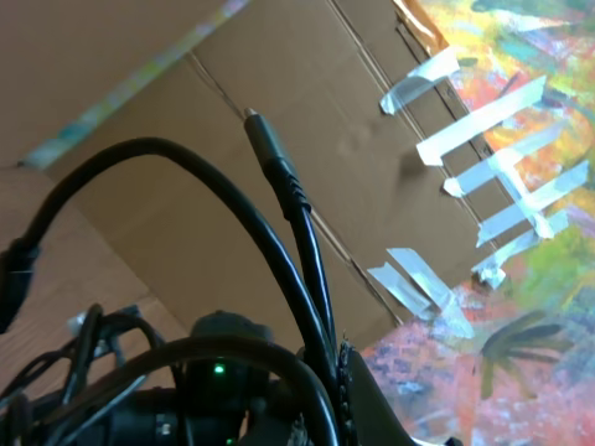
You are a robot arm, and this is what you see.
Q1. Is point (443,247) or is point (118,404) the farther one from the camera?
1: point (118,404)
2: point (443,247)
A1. 2: point (443,247)

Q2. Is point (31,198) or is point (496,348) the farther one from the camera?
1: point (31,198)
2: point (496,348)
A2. 2: point (496,348)

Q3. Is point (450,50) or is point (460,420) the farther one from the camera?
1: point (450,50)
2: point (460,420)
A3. 2: point (460,420)

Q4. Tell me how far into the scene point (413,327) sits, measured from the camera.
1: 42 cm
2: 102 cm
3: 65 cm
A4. 2: 102 cm

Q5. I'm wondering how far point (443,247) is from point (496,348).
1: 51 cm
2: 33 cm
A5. 2: 33 cm

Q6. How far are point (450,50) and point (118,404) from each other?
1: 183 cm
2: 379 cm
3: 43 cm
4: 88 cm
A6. 4: 88 cm

